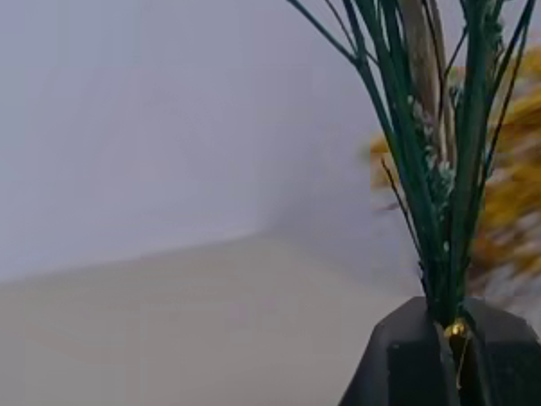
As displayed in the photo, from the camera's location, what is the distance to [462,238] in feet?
0.30

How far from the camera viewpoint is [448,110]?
97 millimetres

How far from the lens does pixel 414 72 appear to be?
97 millimetres

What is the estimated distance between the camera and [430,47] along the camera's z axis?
0.10 metres

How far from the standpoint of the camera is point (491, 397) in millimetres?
68

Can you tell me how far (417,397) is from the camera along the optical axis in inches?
2.72

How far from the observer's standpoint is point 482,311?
3.32 inches

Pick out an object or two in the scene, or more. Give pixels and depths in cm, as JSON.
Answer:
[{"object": "green stems", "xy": [448, 198], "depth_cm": 9.3}]
